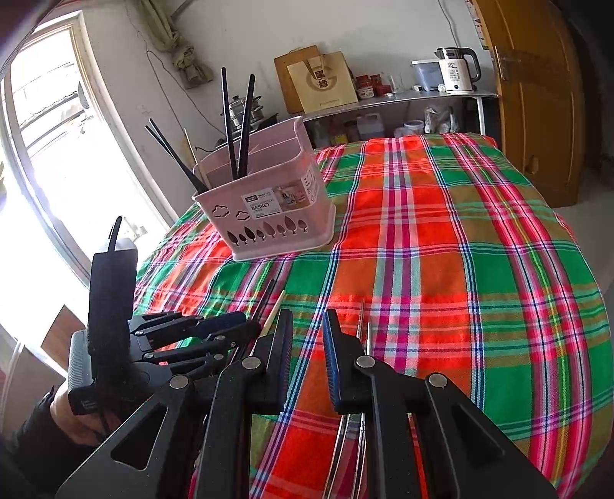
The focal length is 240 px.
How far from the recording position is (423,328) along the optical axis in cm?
16.0

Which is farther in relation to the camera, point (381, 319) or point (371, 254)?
point (371, 254)

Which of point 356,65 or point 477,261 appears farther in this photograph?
point 356,65

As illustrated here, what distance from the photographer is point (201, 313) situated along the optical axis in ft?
0.880

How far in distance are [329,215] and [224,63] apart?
176.6cm

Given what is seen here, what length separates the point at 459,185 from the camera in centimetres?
26.6

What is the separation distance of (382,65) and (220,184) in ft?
4.682

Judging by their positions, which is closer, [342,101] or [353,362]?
[353,362]

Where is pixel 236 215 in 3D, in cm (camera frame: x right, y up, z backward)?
(-8.2, 5.1, -27.1)

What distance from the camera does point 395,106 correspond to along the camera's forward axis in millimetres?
1182

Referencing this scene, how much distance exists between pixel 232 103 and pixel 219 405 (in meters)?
1.533

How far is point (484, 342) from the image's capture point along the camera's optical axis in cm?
12.9

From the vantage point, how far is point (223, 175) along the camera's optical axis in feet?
0.924

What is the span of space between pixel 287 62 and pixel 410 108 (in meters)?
0.840

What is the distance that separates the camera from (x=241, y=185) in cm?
23.9

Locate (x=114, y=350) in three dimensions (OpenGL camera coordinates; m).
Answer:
(-0.108, -0.052, -0.093)

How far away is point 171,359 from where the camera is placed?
13.8 cm

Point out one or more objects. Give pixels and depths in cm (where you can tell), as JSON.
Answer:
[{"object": "wooden chopstick", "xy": [274, 311]}, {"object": "white kettle", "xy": [457, 69]}, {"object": "window", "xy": [46, 161]}, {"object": "pink divided basket", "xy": [269, 215], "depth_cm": 26.4}]
